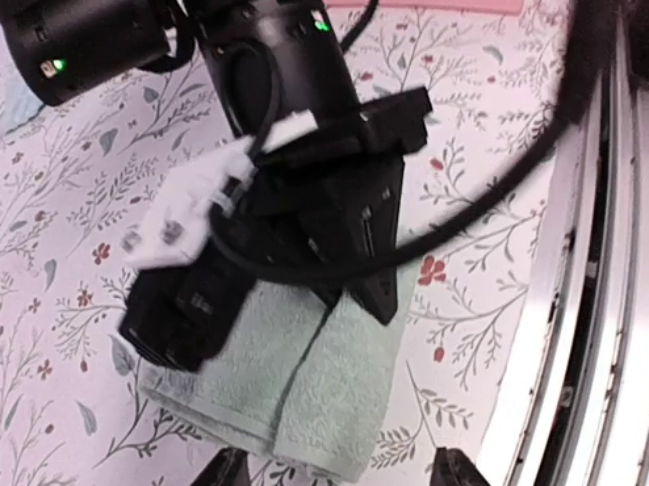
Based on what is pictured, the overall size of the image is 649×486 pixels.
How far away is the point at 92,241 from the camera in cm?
30.5

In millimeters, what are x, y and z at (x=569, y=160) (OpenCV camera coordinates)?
(171, -58, 278)

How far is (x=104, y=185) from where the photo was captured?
0.332 meters

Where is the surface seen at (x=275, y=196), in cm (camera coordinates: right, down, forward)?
(-1.9, -1.8, 17.3)

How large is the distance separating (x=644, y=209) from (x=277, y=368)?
0.828 ft

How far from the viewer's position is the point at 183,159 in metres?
0.330

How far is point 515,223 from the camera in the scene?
0.841ft

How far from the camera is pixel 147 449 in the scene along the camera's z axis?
221 millimetres

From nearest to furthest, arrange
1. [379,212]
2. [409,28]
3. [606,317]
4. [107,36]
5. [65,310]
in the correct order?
[107,36], [379,212], [606,317], [65,310], [409,28]

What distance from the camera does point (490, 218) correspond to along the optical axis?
26.1cm

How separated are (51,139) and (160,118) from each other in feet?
0.433

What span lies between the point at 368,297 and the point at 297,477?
9.9cm

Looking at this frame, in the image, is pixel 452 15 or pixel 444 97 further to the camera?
pixel 452 15

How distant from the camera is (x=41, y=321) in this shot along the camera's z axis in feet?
0.907

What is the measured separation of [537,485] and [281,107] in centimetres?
22.4

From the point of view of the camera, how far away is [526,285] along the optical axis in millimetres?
236

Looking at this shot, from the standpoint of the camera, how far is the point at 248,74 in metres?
0.162

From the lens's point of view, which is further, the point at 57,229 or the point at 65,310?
the point at 57,229

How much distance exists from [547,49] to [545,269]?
0.222 m

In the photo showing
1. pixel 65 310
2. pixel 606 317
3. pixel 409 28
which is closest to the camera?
pixel 606 317

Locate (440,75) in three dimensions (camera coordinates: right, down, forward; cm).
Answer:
(9.3, -13.5, 33.4)

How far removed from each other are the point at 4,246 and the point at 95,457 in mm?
213

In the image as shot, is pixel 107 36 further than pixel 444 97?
No
